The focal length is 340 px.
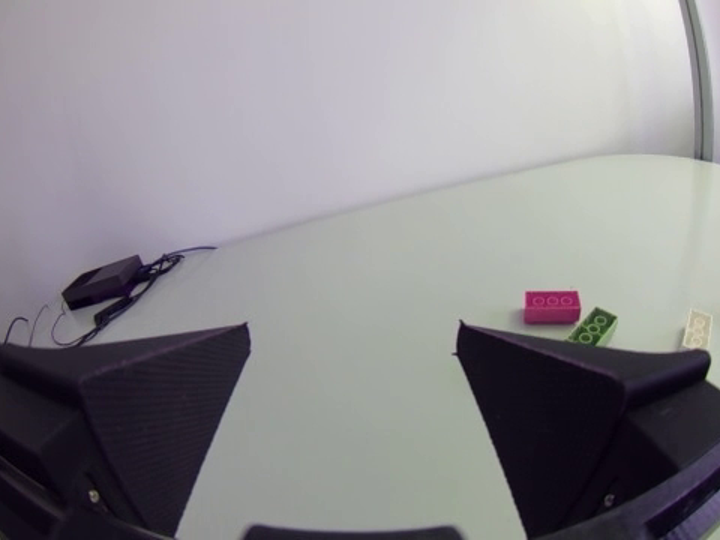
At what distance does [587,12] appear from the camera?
22.98 inches

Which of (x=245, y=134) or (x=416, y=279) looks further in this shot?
(x=245, y=134)

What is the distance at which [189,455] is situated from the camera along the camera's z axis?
0.228ft

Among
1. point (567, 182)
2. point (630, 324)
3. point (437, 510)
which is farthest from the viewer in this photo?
point (567, 182)

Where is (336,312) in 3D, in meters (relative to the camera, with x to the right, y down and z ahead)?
(-0.030, 0.056, 0.445)

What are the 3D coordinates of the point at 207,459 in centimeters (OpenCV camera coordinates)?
(-14.2, 18.4, 26.6)

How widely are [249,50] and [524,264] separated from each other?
26.31 inches

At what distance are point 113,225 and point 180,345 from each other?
0.90 meters

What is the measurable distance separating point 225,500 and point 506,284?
15.45 inches

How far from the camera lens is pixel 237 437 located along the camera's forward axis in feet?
0.95

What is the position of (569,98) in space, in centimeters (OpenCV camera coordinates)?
(57.2, -44.8, 70.6)

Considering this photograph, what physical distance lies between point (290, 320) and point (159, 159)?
1.773ft

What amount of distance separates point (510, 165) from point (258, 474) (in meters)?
0.84

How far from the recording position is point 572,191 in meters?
0.60

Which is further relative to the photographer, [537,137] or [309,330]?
[537,137]

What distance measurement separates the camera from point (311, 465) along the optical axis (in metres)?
0.25

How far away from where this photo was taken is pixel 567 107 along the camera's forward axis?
28.28 inches

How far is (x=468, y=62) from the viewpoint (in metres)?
0.65

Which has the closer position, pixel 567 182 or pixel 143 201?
pixel 567 182

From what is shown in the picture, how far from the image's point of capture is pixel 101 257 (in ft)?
2.48

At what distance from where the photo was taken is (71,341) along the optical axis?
516 mm

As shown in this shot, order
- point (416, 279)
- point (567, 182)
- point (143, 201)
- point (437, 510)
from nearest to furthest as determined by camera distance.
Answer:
point (437, 510), point (416, 279), point (567, 182), point (143, 201)

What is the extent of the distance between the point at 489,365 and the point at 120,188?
2.945 feet
